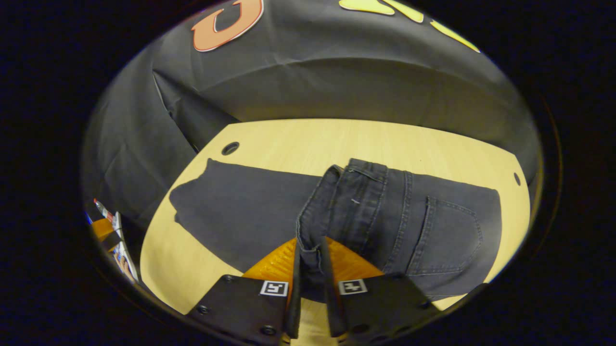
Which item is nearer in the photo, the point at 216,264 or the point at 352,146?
the point at 216,264

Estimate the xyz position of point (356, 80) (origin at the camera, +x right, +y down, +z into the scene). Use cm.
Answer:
(10.2, -23.3, 25.3)

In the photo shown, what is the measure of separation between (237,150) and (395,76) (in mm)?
427

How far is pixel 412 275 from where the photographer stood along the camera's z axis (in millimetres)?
110

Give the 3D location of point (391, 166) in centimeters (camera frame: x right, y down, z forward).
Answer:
(15.0, -2.1, 25.2)

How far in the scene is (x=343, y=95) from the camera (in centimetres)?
30.3

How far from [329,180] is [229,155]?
0.288 m

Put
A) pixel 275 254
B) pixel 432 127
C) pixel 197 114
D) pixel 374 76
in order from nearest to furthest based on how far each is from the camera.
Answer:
pixel 275 254 → pixel 374 76 → pixel 432 127 → pixel 197 114

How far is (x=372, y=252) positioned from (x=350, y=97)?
13.53 inches

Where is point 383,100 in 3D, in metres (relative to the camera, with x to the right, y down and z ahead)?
(0.170, -0.196, 0.279)

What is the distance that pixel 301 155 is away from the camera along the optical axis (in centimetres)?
31.1

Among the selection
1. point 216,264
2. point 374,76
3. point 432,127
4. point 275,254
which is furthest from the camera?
point 432,127

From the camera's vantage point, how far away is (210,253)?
187 mm

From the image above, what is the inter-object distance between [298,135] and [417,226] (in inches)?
12.81

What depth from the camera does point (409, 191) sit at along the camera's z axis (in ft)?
0.626

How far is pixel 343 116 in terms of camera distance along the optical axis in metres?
0.360

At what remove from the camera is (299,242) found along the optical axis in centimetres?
13.4

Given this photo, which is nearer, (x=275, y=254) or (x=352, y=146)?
(x=275, y=254)

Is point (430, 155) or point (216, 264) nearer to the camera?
point (216, 264)

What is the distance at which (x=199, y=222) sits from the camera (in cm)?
22.2

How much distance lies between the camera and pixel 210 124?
0.430 m

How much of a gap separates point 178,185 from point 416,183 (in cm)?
56.9

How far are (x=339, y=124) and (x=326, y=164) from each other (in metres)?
0.158
